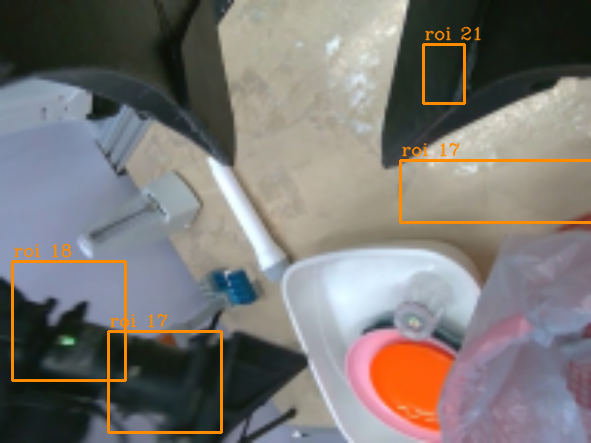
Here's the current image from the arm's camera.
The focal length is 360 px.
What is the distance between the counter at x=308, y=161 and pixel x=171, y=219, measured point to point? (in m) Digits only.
0.30

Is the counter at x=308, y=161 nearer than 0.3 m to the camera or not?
Nope

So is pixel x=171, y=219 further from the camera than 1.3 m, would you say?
Nope

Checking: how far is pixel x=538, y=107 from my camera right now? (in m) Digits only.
0.34

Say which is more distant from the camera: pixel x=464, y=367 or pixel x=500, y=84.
pixel x=464, y=367

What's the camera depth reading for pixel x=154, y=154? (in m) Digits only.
0.72

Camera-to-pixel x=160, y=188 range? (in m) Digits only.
0.66

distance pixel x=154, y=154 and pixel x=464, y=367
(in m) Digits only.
0.66

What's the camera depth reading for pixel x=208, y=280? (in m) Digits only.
0.72

